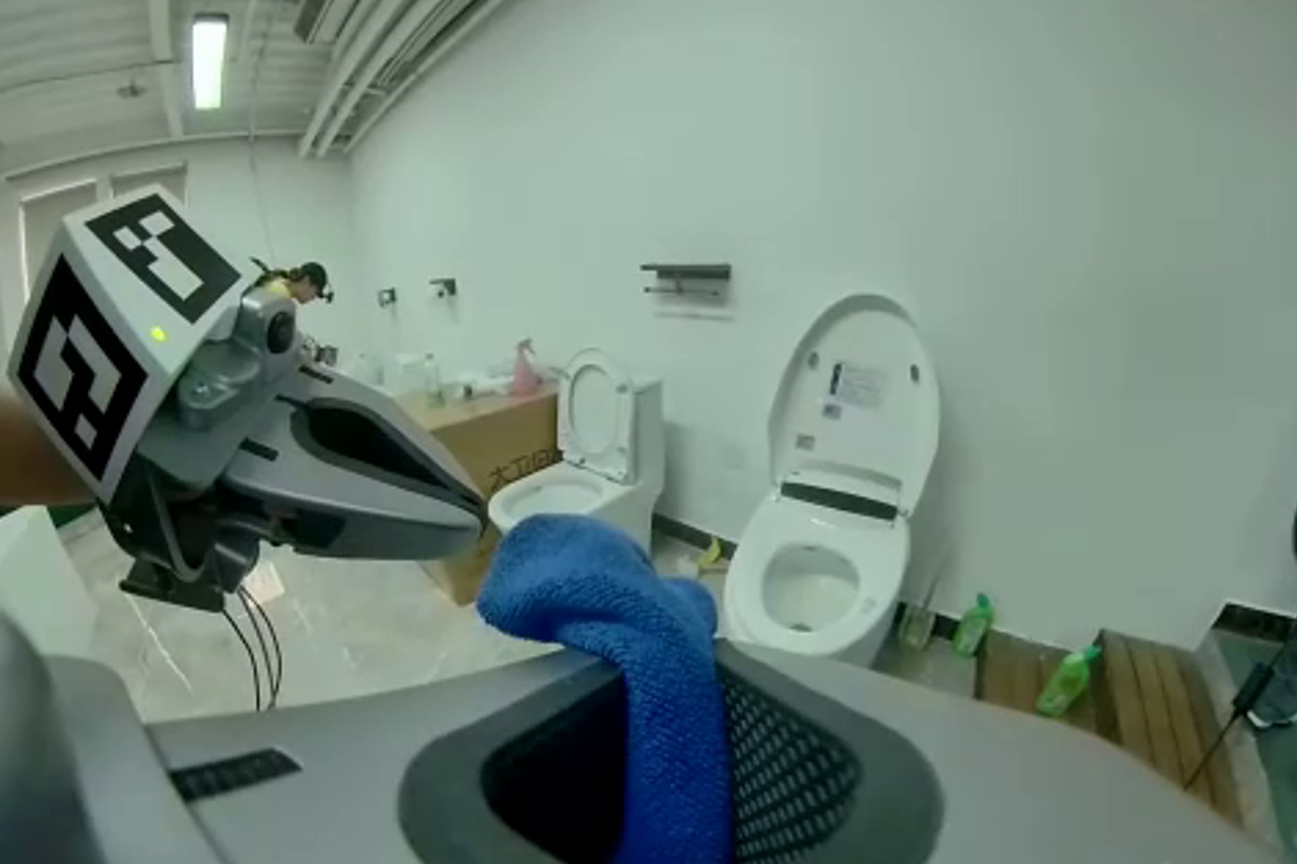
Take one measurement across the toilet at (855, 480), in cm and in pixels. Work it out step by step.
Actual size ≈ 41.7 cm
Opposite edges: (772, 459), (921, 498)
Apparent size = sqrt((921 - 772)^2 + (498 - 459)^2) = 154 px
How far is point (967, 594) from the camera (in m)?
1.102
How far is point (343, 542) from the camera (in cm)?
13.3
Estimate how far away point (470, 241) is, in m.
2.082
